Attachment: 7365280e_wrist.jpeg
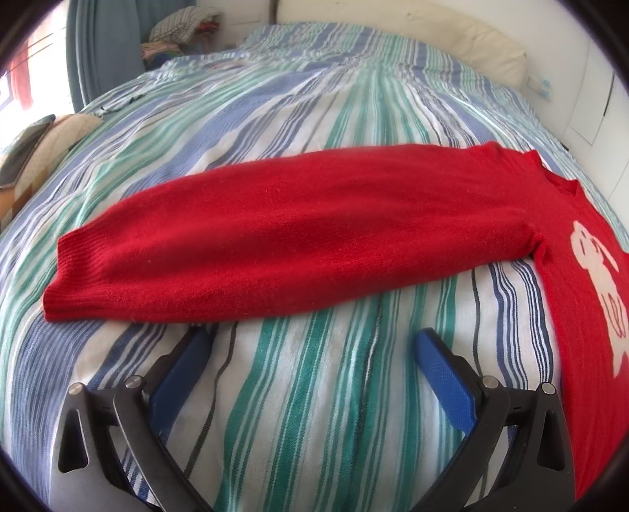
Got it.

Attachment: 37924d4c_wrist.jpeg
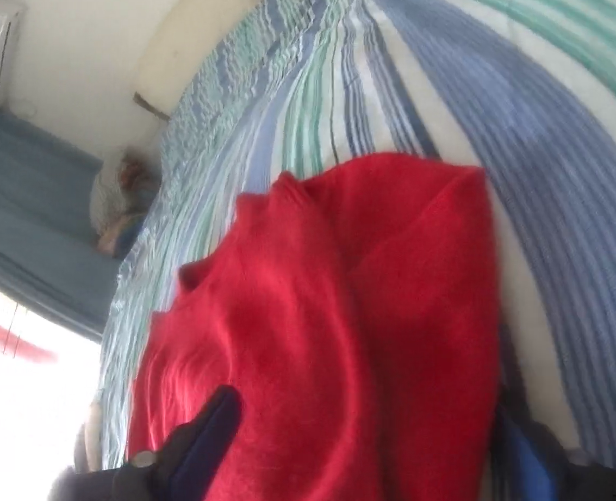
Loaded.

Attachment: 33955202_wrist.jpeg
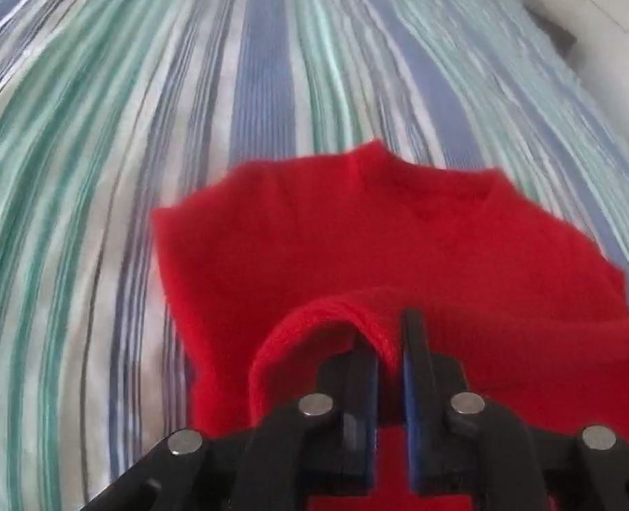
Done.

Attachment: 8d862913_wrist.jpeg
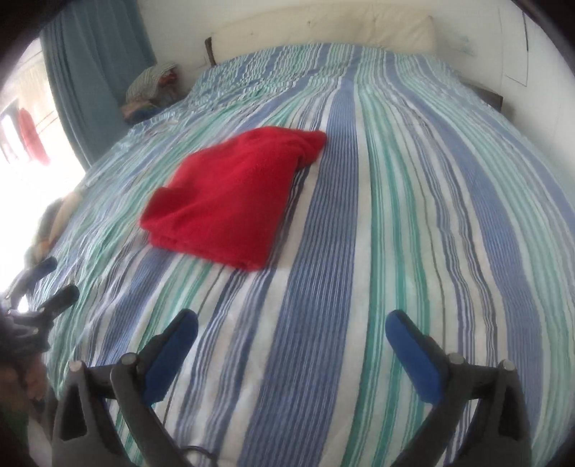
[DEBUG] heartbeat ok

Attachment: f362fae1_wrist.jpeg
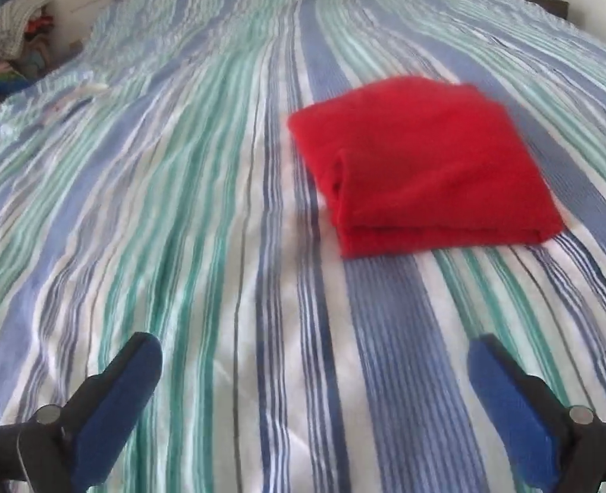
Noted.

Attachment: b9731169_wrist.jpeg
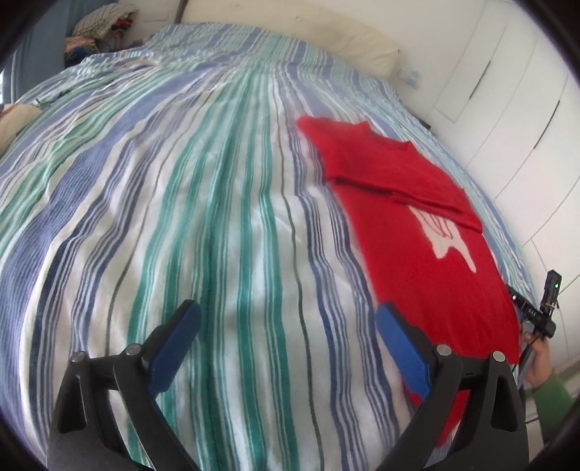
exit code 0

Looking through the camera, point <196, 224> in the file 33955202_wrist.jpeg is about 9.2 in away.
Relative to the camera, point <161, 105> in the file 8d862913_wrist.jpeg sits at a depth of 59.3 in.
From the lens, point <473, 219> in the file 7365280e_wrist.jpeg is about 4.9 in away.
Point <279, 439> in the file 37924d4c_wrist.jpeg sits 5.0 in from the camera.
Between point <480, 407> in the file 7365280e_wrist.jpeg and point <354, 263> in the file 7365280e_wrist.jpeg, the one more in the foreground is point <480, 407> in the file 7365280e_wrist.jpeg.
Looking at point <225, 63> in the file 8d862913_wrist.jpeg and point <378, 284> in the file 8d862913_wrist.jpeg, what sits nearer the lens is point <378, 284> in the file 8d862913_wrist.jpeg.
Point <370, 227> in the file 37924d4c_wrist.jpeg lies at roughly 5.6 in from the camera.
